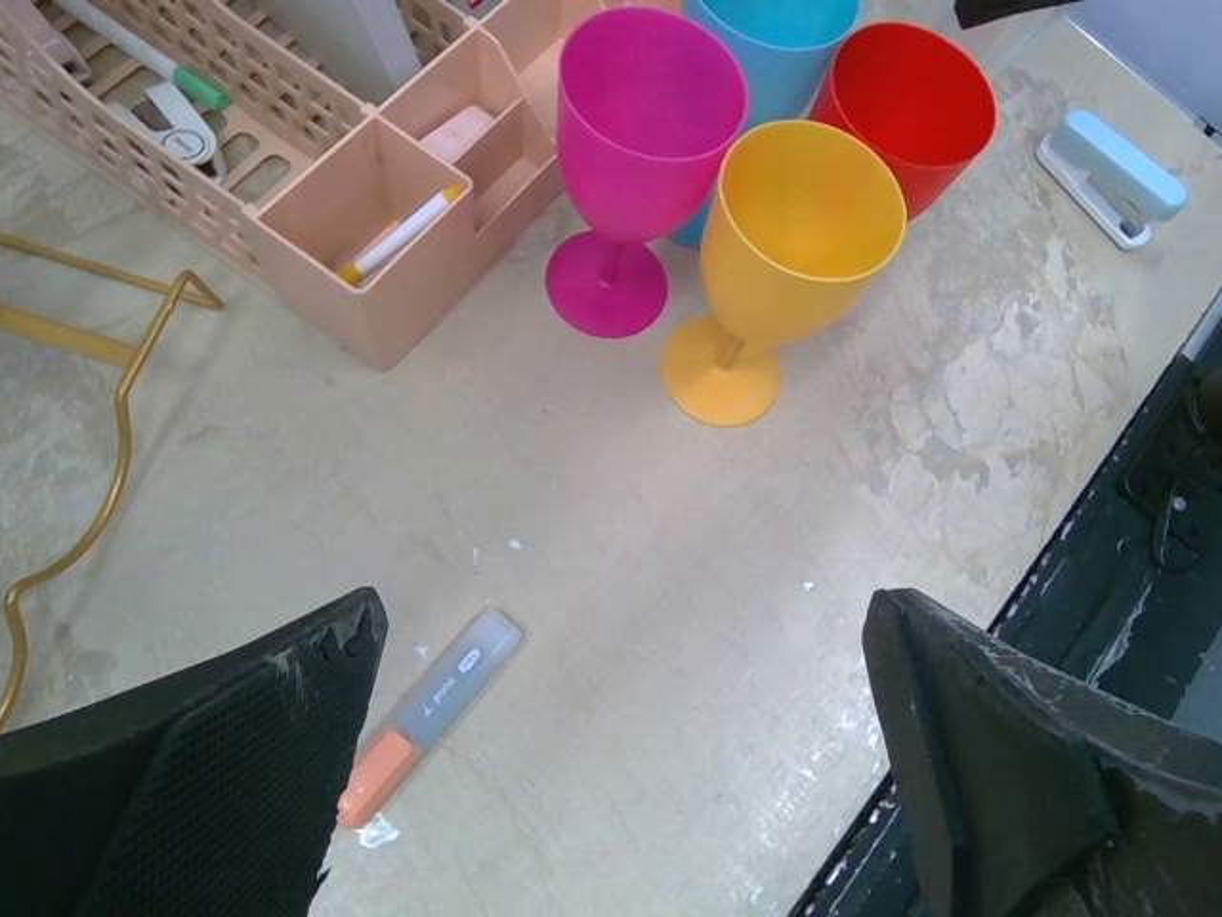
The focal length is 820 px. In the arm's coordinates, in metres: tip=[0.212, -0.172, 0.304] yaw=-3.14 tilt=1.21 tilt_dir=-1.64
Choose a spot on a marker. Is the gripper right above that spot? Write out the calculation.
Marker: pixel (411, 228)
Where the gripper would land: (561, 720)
Error right in the image ≈ -0.094 m
Error up in the image ≈ 0.234 m
Image right, in the arm's axes = (cos(yaw), sin(yaw)) = (cos(-3.14), sin(-3.14)) = (-1.000, -0.002)
Image up, in the arm's axes = (-sin(yaw), cos(yaw)) = (0.002, -1.000)
Move = error right × image right + error up × image up = -0.094 × (-1.000, -0.002) + 0.234 × (0.002, -1.000) = (0.094, -0.234) m
Goal = tip + move = (0.212, -0.172) + (0.094, -0.234) = (0.306, -0.406) m
Distance to move = √(0.094² + (-0.234)²) = 0.252 m
Lined up (within 0.02 m)? 0.252 ≥ 0.02, so no
